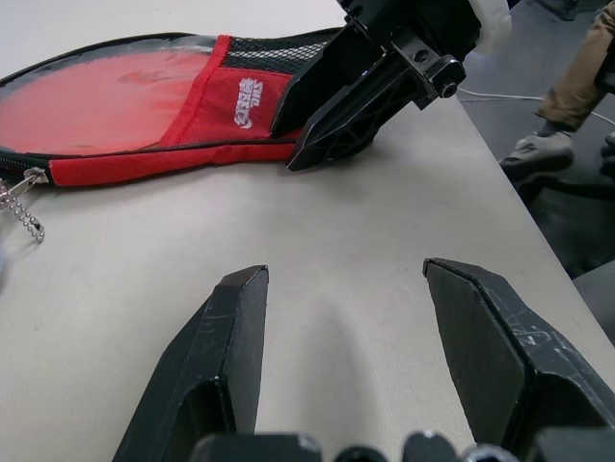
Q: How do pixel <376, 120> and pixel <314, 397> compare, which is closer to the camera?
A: Pixel <314, 397>.
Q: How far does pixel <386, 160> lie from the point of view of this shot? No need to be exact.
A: Roughly 20cm.
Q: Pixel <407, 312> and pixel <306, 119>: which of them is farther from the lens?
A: Pixel <306, 119>.
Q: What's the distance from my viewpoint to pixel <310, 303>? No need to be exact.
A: Roughly 14cm.
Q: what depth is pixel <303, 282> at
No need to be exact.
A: Roughly 15cm.
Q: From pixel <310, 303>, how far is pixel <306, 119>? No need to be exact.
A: Roughly 11cm.
